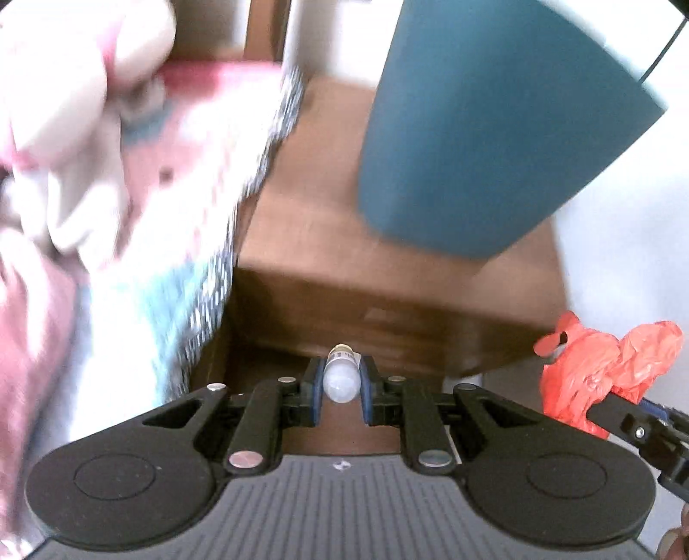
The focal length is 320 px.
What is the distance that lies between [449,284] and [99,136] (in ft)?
1.32

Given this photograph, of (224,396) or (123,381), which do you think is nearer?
(224,396)

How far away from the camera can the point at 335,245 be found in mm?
327

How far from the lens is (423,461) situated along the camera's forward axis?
0.190 ft

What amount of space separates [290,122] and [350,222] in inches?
6.62

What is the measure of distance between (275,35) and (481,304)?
430 millimetres

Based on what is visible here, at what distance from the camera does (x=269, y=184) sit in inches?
13.36

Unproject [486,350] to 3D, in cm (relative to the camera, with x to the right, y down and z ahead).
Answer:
(23.9, 10.4, 48.7)

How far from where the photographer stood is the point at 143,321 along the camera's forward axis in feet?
0.82

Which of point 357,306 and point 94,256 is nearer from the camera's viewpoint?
point 94,256

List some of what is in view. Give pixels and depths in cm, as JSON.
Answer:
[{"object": "nightstand", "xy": [387, 267], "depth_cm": 33.1}]

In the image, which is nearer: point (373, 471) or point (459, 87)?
point (373, 471)

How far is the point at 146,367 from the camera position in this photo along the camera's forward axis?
0.24 m

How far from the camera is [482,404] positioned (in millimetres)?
82

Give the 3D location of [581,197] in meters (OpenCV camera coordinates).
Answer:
(0.432, -0.160, 0.447)

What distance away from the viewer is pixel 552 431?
0.06 meters

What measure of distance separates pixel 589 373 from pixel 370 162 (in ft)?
0.82

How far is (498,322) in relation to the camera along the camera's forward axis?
37.0 cm
